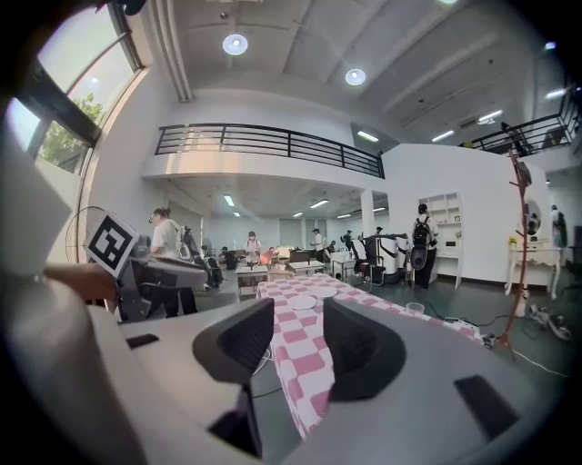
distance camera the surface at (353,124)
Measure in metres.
about 3.87 meters
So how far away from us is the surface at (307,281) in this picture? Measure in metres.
about 1.03 meters
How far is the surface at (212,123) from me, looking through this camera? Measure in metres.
about 2.27 meters
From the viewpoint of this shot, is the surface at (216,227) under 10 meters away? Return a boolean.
true
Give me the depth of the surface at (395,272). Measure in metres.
about 2.52 meters
